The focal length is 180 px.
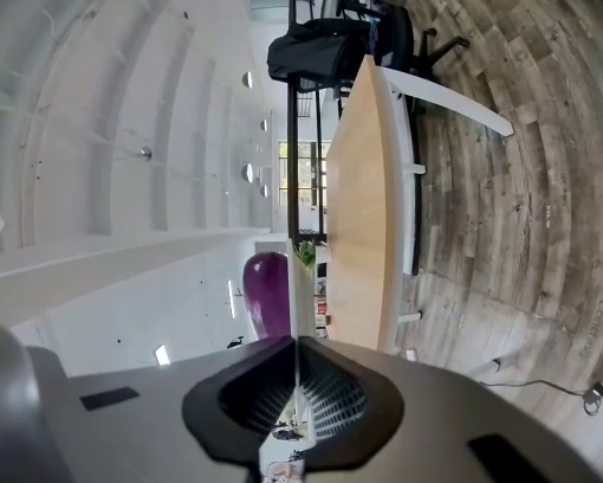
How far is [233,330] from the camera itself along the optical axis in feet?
19.391

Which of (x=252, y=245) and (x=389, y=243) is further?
(x=252, y=245)

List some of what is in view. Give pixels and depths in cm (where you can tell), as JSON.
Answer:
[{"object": "eggplant", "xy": [267, 294]}, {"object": "table", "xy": [358, 210], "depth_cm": 54.5}]

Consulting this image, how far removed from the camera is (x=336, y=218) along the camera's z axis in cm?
86.1

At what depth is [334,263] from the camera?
926 mm

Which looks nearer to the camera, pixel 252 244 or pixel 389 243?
pixel 389 243

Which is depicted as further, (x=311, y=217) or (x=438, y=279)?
(x=311, y=217)

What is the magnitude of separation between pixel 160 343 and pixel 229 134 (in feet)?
20.482

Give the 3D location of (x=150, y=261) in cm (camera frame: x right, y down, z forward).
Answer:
(-118.3, 14.4, 114.2)

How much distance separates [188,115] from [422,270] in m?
5.398

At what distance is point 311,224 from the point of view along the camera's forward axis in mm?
6634

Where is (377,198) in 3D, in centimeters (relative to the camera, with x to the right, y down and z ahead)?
(18.5, -10.6, 41.3)

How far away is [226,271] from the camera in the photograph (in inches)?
217.51

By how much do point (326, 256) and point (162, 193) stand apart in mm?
3594

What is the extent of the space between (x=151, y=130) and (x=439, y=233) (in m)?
4.356

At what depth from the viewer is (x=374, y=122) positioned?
1.284 ft

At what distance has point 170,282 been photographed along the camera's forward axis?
3042mm

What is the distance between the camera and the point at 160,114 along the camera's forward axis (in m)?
2.499
